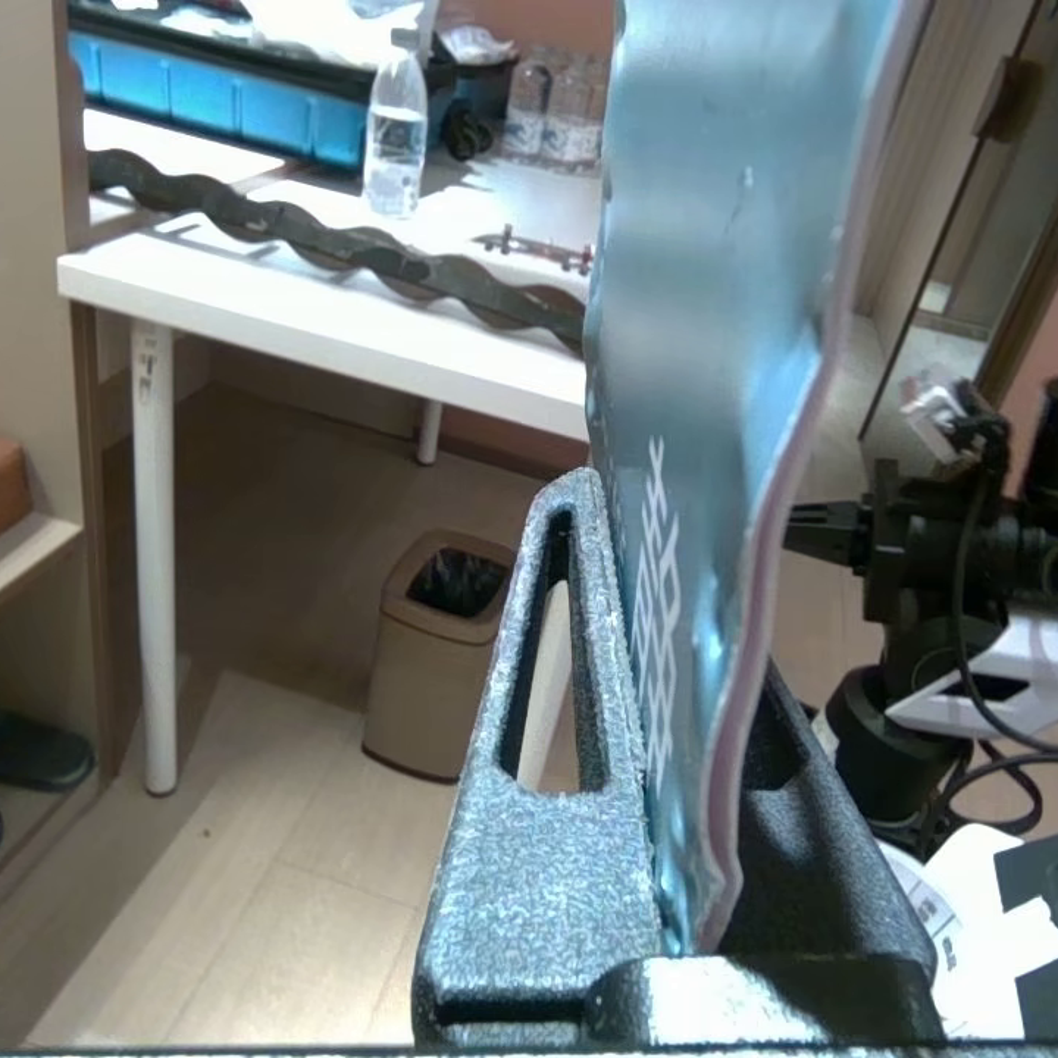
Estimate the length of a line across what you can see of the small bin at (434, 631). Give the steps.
Actual span ≈ 34.7 cm
Edges: (401, 769), (459, 534)
Apparent span = √((459 - 401)² + (769 - 534)²) = 242 px
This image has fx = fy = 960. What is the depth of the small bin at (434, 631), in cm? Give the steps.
Depth = focal length × actual span / apparent span = 960 × 34.7 / 242 = 137.7 cm
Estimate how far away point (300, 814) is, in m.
1.29
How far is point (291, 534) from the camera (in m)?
1.81
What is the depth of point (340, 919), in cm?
117.5
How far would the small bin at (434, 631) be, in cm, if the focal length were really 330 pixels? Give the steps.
Depth = focal length × actual span / apparent span = 330 × 34.7 / 242 = 47.3 cm
